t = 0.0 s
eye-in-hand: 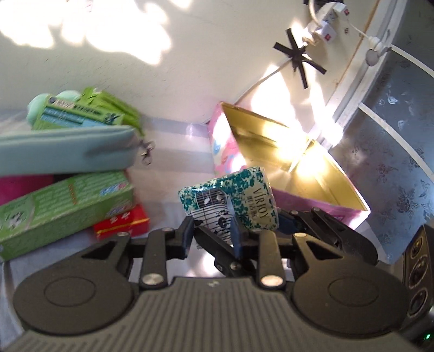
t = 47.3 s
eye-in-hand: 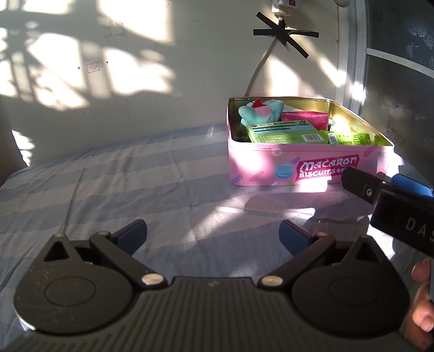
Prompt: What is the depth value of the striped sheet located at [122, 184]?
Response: 327 mm

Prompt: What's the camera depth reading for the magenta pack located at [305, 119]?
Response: 355 mm

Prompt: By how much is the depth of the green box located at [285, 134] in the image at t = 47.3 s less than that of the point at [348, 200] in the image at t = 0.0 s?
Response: 63 mm

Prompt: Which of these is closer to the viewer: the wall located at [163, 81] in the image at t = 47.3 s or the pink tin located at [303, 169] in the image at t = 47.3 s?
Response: the pink tin

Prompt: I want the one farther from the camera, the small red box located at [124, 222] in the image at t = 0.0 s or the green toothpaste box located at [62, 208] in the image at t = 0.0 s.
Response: the small red box

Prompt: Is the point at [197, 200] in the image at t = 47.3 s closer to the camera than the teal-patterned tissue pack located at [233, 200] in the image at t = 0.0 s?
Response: nope

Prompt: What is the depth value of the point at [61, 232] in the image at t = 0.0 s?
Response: 135 mm

